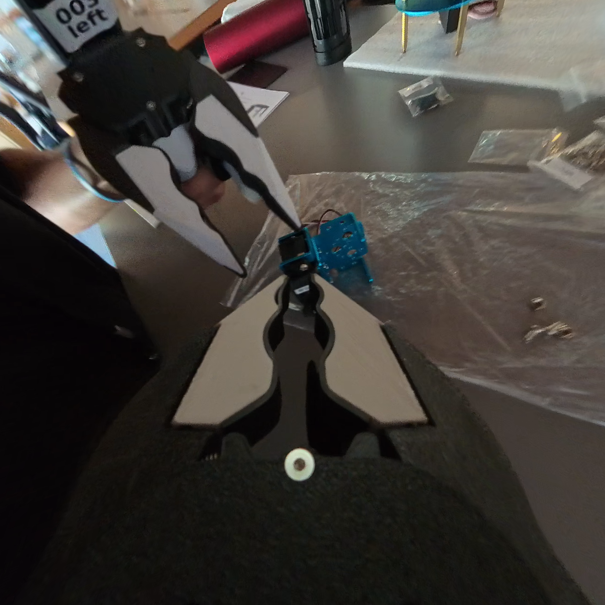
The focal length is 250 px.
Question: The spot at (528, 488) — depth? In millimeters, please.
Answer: It's about 128 mm away.

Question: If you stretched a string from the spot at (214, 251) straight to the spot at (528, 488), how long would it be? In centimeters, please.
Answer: It's about 21.4 cm.

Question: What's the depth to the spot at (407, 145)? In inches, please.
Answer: Close to 10.2 in.

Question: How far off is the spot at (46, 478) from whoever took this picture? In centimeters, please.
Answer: Approximately 14.5 cm.

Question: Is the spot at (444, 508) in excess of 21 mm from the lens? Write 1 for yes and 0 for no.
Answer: 1

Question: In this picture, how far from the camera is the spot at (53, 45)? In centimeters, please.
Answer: 14.4 cm from the camera.

